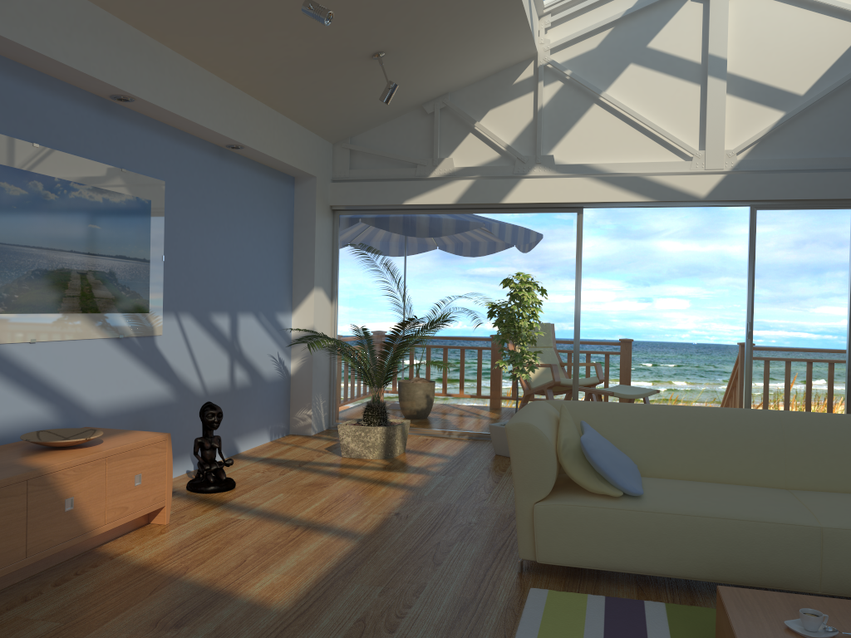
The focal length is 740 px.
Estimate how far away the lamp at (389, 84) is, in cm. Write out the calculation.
Edges: (380, 51), (389, 104)
True size ≈ 37.7 cm
Apparent size = √((389 - 380)² + (104 - 51)²) = 54 px
Distance = focal length · true size / apparent size = 740 · 37.7 / 54 = 516.6 cm
